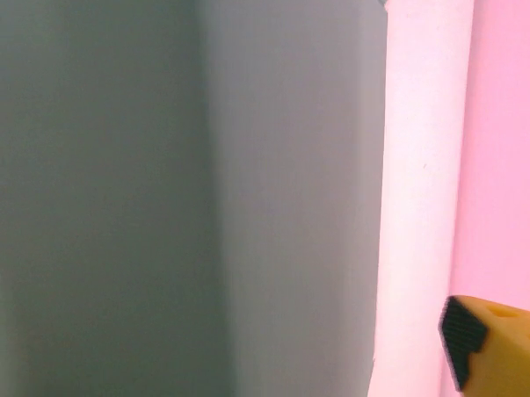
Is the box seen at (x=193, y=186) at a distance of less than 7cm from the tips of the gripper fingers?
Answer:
Yes.
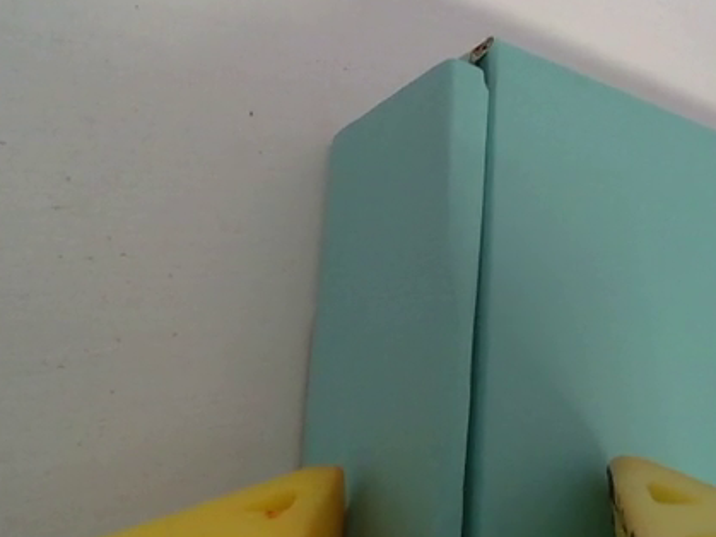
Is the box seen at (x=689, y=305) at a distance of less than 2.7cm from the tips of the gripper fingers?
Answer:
No.
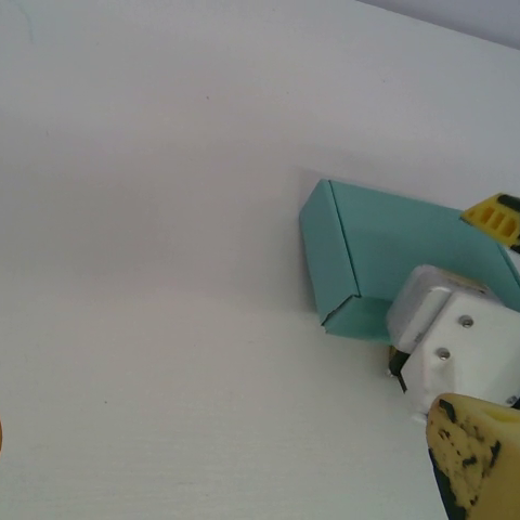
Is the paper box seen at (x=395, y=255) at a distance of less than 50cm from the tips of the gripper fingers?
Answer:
Yes.
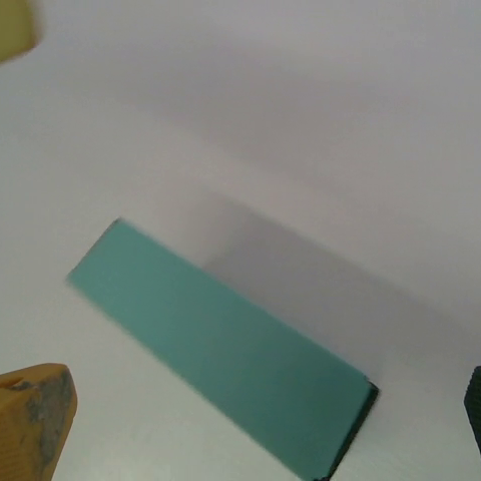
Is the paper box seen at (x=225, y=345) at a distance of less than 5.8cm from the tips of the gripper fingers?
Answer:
No.
